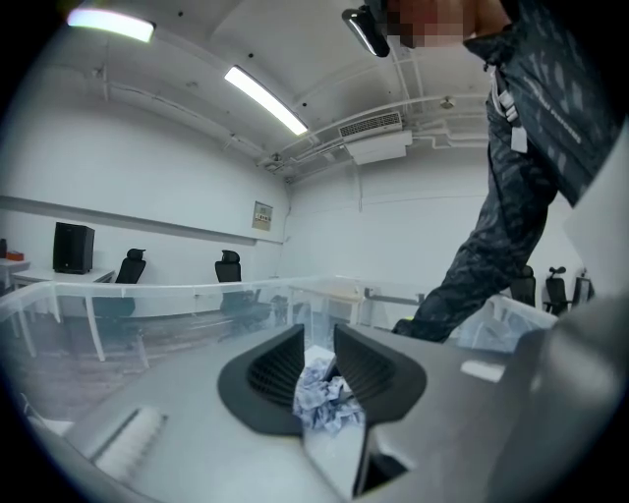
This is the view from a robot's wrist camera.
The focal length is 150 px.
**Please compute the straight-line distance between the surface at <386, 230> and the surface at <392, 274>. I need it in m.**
0.69m.

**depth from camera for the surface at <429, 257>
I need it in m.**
1.83m.

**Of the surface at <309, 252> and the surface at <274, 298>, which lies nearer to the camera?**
The surface at <274, 298>.

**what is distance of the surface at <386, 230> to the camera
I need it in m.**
2.21m.

